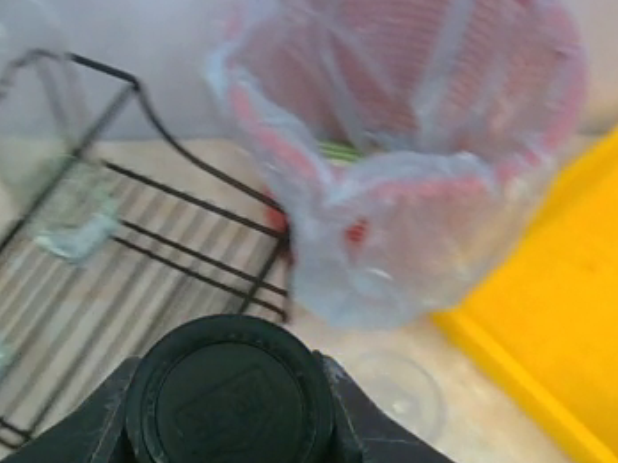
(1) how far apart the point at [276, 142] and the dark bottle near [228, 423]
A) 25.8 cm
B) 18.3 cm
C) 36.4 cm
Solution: C
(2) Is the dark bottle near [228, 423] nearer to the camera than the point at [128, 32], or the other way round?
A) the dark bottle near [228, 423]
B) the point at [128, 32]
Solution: A
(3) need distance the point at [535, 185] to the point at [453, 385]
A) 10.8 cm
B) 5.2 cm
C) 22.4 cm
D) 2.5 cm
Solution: C
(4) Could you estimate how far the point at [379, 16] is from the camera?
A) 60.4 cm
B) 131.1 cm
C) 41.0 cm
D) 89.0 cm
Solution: A
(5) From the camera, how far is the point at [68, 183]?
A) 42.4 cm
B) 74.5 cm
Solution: A
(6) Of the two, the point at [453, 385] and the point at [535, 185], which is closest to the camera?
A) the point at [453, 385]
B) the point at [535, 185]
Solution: B
